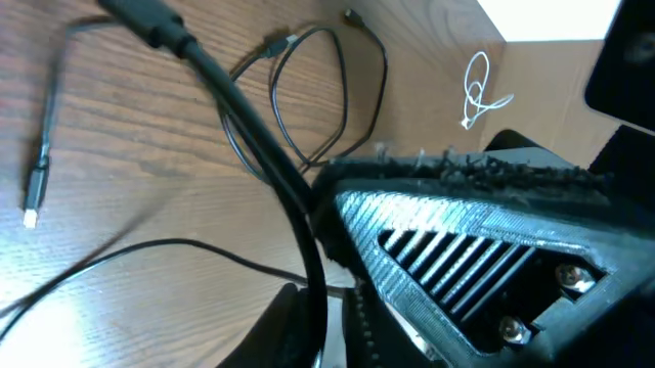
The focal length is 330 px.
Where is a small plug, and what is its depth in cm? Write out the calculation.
Location: (37, 184)
Endpoints: (28, 228), (42, 159)
Size in the image = sqrt((42 - 28)**2 + (228 - 159)**2) = 70 px
Actual size ~ 4.5 cm
Distance from the camera = focal length * actual size / size in the image = 330 * 4.5 / 70 = 21.2 cm
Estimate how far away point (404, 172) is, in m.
0.076
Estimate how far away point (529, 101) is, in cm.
82.2
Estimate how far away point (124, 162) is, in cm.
24.0
